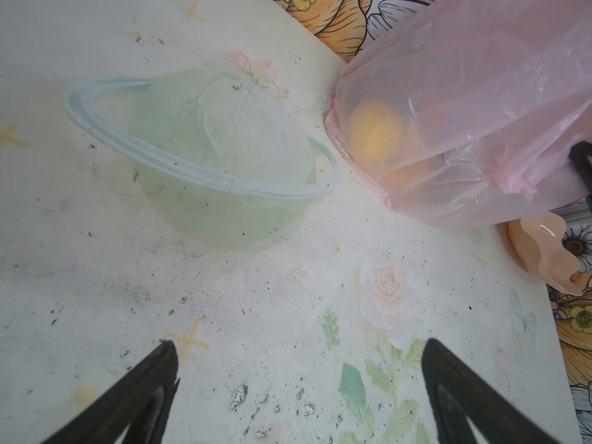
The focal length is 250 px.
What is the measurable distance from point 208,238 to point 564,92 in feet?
1.142

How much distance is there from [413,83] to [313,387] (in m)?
0.315

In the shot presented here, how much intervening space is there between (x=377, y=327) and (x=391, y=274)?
0.236 ft

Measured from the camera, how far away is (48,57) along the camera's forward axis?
0.201 m

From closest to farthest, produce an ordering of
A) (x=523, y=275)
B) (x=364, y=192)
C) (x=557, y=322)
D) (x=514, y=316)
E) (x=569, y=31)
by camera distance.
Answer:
(x=569, y=31) → (x=364, y=192) → (x=514, y=316) → (x=523, y=275) → (x=557, y=322)

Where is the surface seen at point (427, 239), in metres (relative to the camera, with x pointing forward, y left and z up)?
(0.403, -0.216, -0.026)

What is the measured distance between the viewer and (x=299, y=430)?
22.5cm

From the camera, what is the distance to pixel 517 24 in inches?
8.55

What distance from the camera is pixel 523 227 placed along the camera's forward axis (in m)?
0.498

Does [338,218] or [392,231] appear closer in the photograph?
[338,218]

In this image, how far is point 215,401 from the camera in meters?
0.199

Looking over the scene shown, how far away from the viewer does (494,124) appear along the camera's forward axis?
24.9 centimetres

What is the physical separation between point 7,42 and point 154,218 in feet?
0.529

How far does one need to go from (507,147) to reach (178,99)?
0.345 m

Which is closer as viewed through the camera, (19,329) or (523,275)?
(19,329)

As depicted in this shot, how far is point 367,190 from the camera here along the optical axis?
1.172ft

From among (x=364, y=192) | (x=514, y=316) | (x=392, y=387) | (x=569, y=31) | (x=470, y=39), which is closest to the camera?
(x=569, y=31)

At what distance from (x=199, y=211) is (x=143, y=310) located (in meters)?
0.085

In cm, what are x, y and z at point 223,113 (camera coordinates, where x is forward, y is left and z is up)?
(26.9, 7.8, 11.0)

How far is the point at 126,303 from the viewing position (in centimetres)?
18.7

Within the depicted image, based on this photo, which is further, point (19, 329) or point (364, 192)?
point (364, 192)

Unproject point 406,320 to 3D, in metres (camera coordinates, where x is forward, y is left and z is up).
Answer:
(0.329, -0.146, -0.121)

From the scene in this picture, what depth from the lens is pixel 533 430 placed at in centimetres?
5.4
